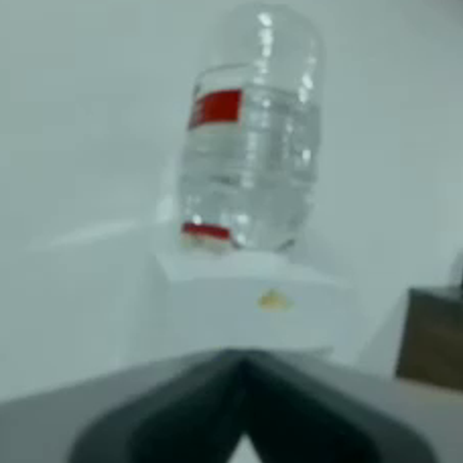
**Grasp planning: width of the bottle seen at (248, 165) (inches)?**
Around 8.4 inches.

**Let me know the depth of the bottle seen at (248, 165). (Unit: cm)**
Around 45.1 centimetres.

